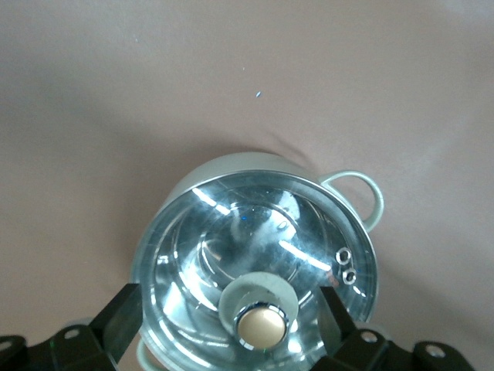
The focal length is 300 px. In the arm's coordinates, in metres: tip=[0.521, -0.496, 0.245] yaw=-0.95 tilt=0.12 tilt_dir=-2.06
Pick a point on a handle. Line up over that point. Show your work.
Handle: pixel (371, 222)
Going straight down, the gripper lands at: (231, 199)
Error right in the picture ≈ 0.139 m
Error up in the picture ≈ -0.001 m
Picture right, in the arm's axes = (cos(yaw), sin(yaw)) = (cos(-0.95), sin(-0.95)) = (0.582, -0.813)
Picture up, in the arm's axes = (-sin(yaw), cos(yaw)) = (0.813, 0.582)
Move = error right × picture right + error up × picture up = 0.139 × (0.582, -0.813) + (-0.001) × (0.813, 0.582) = (0.080, -0.114) m
New position = tip + move = (0.521, -0.496) + (0.080, -0.114) = (0.601, -0.610) m
Length of the move = √(0.080² + (-0.114)²) = 0.139 m
Already lined up (within 0.02 m)? 0.139 ≥ 0.02, so no
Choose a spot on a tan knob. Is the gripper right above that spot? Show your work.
Tan knob: pixel (261, 328)
Going straight down, the gripper lands at: (231, 199)
Error right in the picture ≈ 0.021 m
Error up in the picture ≈ -0.060 m
Picture right, in the arm's axes = (cos(yaw), sin(yaw)) = (cos(-0.95), sin(-0.95)) = (0.582, -0.813)
Picture up, in the arm's axes = (-sin(yaw), cos(yaw)) = (0.813, 0.582)
Move = error right × picture right + error up × picture up = 0.021 × (0.582, -0.813) + (-0.060) × (0.813, 0.582) = (-0.037, -0.052) m
New position = tip + move = (0.521, -0.496) + (-0.037, -0.052) = (0.484, -0.548) m
Length of the move = √((-0.037)² + (-0.052)²) = 0.064 m
Lined up (within 0.02 m)? 0.064 ≥ 0.02, so no
